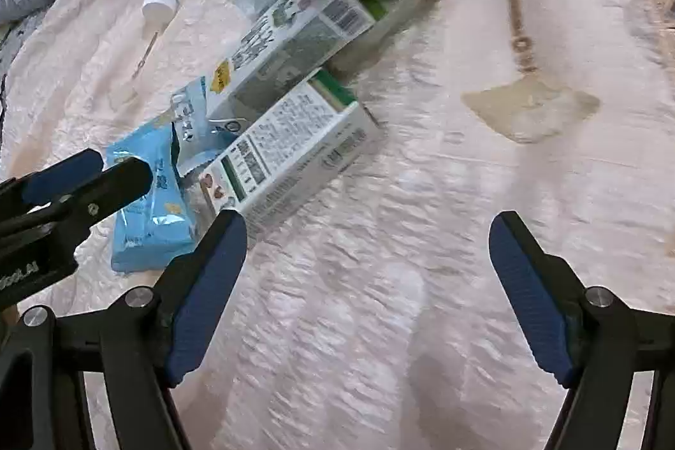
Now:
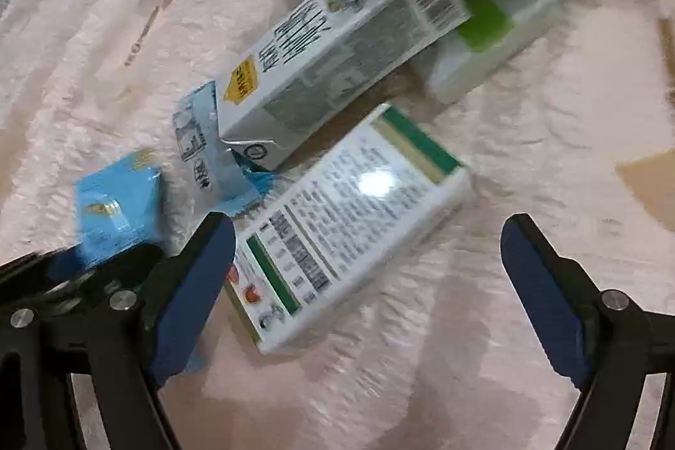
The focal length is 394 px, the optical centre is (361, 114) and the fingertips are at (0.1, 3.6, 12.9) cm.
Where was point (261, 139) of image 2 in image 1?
[235, 118]
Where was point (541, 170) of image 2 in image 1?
[407, 104]
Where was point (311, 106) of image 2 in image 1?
[266, 93]
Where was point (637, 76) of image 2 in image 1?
[487, 33]
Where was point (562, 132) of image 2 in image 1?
[422, 78]
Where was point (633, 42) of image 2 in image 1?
[486, 10]
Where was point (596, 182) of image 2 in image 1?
[447, 108]
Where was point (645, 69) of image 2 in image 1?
[494, 27]
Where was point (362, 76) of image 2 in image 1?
[298, 70]
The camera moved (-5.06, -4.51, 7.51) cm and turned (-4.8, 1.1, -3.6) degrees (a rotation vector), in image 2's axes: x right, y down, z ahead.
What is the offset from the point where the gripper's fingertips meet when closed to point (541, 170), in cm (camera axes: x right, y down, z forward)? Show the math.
Match in image 1: (407, 104)
Lens distortion: too large to triangulate
Estimated depth ≈ 14.5 cm
Right of the camera ≈ 7.2 cm
Down from the camera ≈ 2.2 cm
Offset = (right, down, depth) − fingertips = (7.2, 2.2, 14.5) − (0.1, 3.6, 12.9) = (7.1, -1.4, 1.6) cm
Between the fingers? no
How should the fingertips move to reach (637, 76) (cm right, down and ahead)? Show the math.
Match in image 1: (487, 33)
Lens distortion: too large to triangulate
Estimated depth ≈ 14.4 cm
Right of the camera ≈ 12.3 cm
Down from the camera ≈ -1.7 cm
Offset = (right, down, depth) − fingertips = (12.3, -1.7, 14.4) − (0.1, 3.6, 12.9) = (12.2, -5.3, 1.5) cm
Between the fingers? no
